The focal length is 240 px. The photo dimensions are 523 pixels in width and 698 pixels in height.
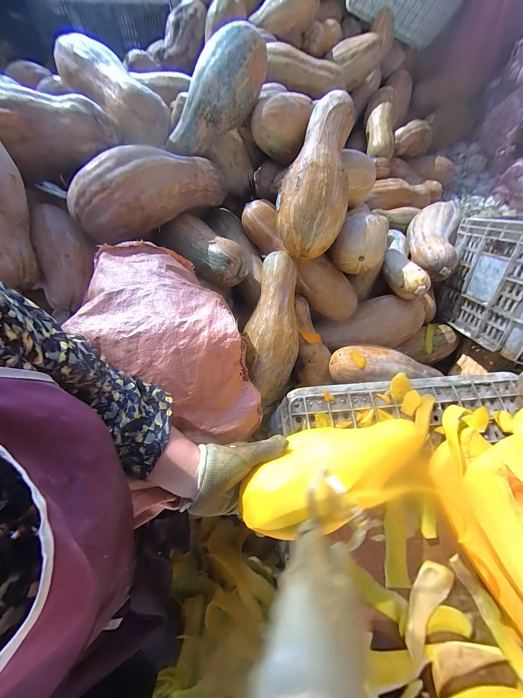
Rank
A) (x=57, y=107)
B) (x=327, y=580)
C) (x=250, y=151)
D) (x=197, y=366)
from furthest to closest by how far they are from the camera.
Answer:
(x=250, y=151) > (x=57, y=107) > (x=197, y=366) > (x=327, y=580)

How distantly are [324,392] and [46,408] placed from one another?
38.9 cm

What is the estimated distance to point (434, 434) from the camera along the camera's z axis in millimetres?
434

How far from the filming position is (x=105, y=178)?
42.6cm

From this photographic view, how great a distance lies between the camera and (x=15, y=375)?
169 millimetres

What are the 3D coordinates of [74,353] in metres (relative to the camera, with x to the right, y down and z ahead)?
(-0.187, 0.004, 0.236)

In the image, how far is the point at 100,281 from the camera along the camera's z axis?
37.9cm

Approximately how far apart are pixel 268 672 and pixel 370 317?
0.680 metres

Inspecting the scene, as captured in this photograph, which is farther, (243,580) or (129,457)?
(243,580)

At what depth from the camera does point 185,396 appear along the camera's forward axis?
12.91 inches

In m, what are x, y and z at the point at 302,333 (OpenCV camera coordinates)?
(0.110, -0.041, 0.627)

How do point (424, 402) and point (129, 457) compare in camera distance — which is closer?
point (129, 457)

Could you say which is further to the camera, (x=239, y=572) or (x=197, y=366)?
(x=239, y=572)

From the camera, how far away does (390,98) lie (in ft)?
4.827

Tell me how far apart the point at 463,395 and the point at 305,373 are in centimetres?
32.8

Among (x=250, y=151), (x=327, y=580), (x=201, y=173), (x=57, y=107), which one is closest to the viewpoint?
(x=327, y=580)

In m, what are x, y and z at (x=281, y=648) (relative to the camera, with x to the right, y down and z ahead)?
(0.014, 0.201, 0.158)

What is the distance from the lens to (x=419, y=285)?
1.967 feet

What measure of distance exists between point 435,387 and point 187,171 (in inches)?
28.31

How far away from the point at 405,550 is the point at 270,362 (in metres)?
0.375

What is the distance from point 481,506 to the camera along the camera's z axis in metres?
0.286

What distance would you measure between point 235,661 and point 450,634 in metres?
0.379

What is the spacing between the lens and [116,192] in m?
0.434
